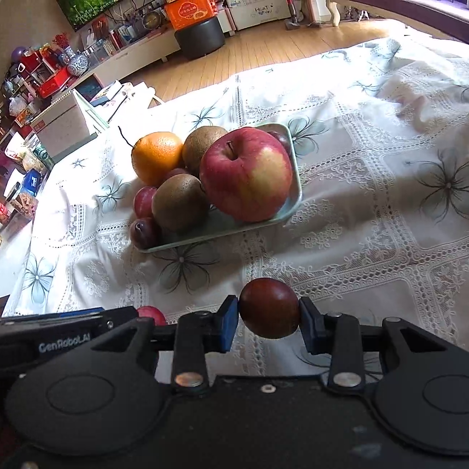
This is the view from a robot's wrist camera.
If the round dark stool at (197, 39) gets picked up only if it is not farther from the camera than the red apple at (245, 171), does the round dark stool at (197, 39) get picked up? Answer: No.
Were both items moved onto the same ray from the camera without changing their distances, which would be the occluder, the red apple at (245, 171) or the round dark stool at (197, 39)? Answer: The red apple.
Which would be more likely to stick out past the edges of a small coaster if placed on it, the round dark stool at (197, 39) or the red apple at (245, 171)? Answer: The round dark stool.
